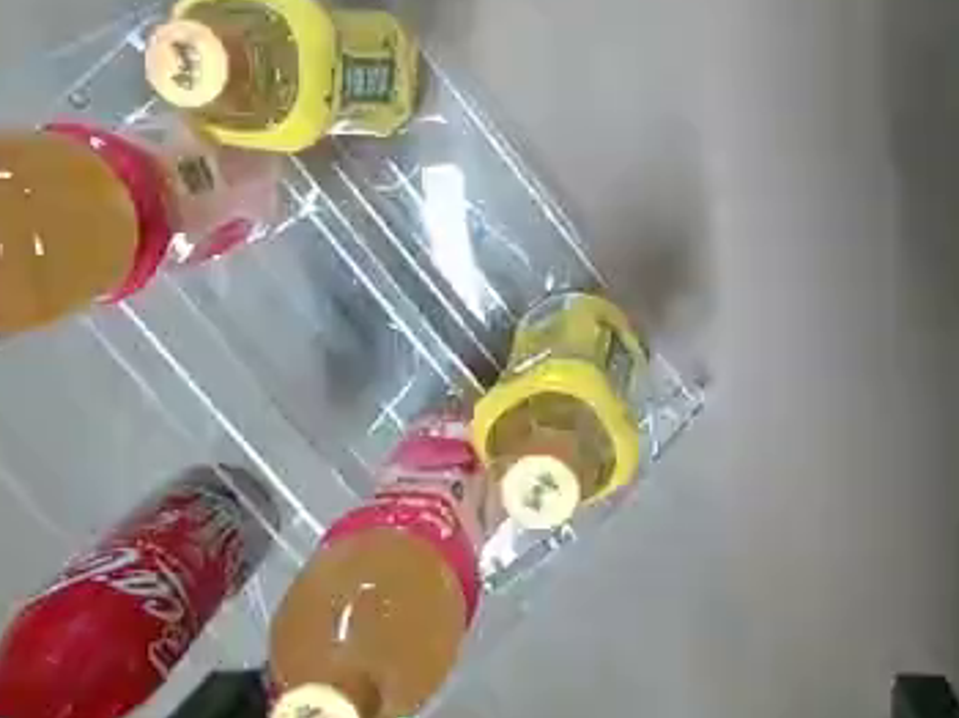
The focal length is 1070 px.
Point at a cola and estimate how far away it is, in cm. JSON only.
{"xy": [91, 639], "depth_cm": 33.4}
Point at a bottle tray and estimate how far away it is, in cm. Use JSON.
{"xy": [395, 264], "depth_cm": 58.3}
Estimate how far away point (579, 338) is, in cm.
49.1
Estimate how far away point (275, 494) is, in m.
0.459
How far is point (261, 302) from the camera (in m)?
0.589
